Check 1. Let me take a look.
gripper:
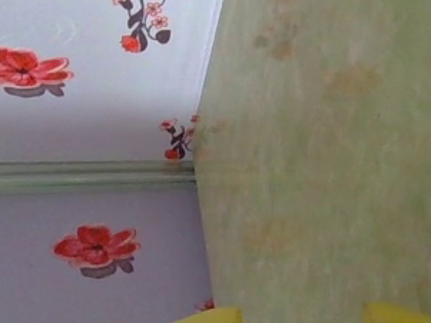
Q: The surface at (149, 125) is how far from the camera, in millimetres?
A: 853
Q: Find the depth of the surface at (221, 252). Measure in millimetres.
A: 700
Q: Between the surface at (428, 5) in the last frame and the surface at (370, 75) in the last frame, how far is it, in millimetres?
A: 69
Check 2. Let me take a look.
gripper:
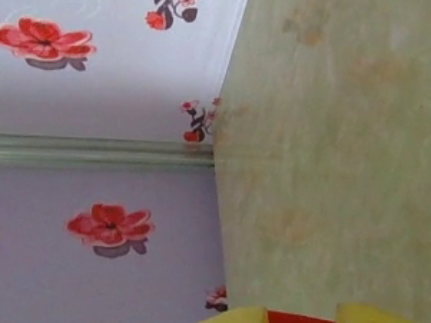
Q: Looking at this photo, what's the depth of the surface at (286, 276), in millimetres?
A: 492
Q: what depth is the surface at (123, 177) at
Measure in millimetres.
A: 884
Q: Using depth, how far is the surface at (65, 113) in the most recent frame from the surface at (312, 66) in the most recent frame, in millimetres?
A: 481
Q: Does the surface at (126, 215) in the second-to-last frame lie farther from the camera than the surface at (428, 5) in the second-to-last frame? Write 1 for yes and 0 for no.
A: 1
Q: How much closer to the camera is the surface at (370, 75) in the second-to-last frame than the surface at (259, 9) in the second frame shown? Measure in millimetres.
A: 294
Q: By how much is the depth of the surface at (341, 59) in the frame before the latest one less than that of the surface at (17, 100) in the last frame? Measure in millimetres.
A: 441
